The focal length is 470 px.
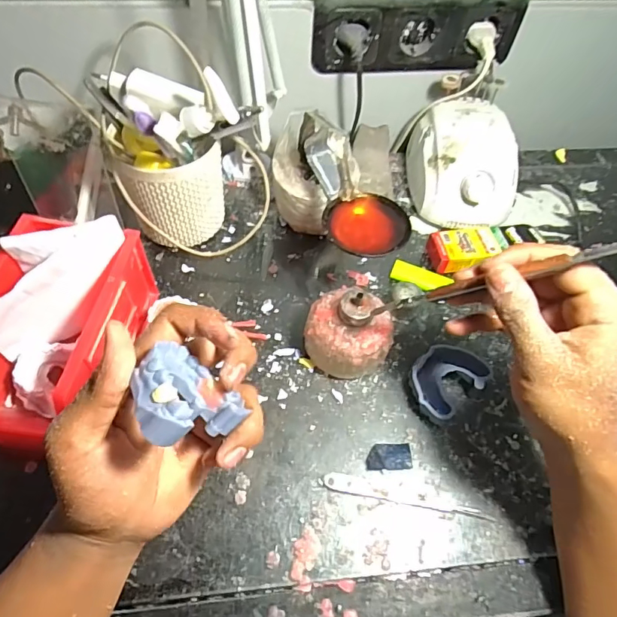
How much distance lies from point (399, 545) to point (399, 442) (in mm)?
77

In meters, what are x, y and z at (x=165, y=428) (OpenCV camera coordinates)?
(-0.066, 0.055, 0.216)

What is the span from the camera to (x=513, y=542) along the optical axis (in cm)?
35.6

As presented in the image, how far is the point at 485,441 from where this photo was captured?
395 millimetres

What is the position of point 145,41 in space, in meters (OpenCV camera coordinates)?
(-0.162, -0.266, 0.468)

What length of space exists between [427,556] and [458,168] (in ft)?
1.178

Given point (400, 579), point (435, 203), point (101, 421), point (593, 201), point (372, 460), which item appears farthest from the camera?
point (593, 201)

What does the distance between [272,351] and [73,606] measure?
23.2cm

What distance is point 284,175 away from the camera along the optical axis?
1.501ft

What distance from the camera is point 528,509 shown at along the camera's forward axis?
1.201ft

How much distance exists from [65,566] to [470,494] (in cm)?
28.7

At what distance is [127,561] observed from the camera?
283 millimetres

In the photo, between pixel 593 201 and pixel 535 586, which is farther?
pixel 593 201

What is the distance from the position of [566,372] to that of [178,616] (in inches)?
11.70

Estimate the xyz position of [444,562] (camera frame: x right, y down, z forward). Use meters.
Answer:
(0.100, 0.188, 0.347)

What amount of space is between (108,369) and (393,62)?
44.8 cm

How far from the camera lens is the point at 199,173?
41.2cm

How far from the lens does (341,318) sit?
1.275ft

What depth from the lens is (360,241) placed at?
1.247ft

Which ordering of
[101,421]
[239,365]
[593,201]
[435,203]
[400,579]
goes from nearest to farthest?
[101,421], [239,365], [400,579], [435,203], [593,201]

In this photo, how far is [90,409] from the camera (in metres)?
0.234

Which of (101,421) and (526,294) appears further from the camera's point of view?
(526,294)

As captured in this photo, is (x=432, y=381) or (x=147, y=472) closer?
(x=147, y=472)
